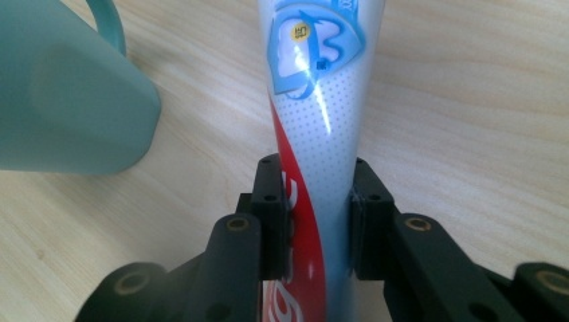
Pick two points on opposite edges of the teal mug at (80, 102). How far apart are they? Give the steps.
Actual size ~ 7.6 cm
Edges: (80, 19), (80, 172)
Size in pixels = 172 - 19 = 153 px
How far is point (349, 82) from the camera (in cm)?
8.0
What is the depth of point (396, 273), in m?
0.072
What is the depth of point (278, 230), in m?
0.078
